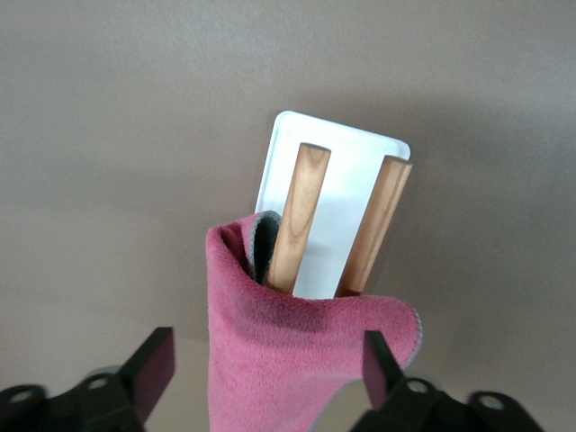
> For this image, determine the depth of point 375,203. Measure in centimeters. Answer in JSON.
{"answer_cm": 18.4}
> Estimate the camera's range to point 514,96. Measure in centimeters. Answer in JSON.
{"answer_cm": 24.6}
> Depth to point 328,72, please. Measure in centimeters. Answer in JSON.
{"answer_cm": 25.5}
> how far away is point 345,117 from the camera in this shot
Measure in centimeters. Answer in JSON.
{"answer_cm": 26.5}
